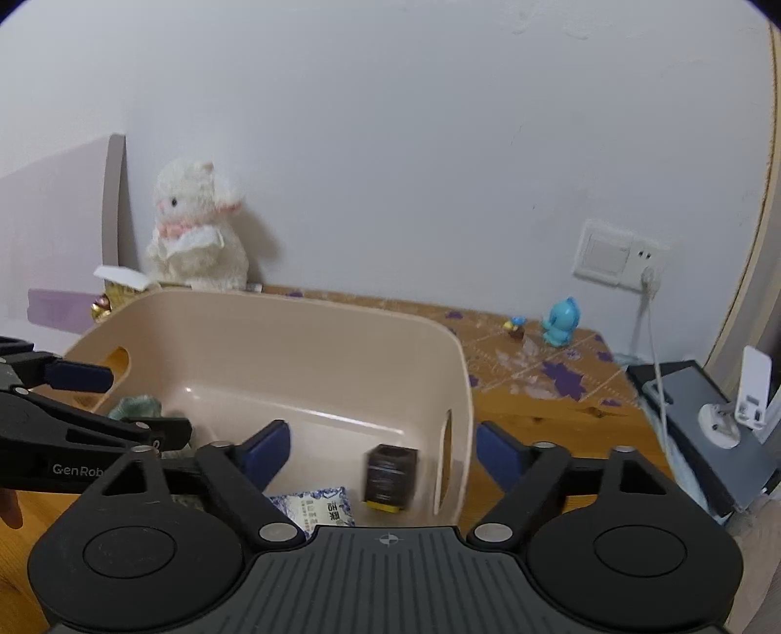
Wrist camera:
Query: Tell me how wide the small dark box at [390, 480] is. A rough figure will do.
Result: 36 mm
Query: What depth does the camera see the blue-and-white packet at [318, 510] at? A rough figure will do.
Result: 234 mm
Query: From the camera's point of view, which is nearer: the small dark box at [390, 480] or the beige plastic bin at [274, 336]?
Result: The small dark box
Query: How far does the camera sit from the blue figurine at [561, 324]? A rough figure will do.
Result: 476 mm
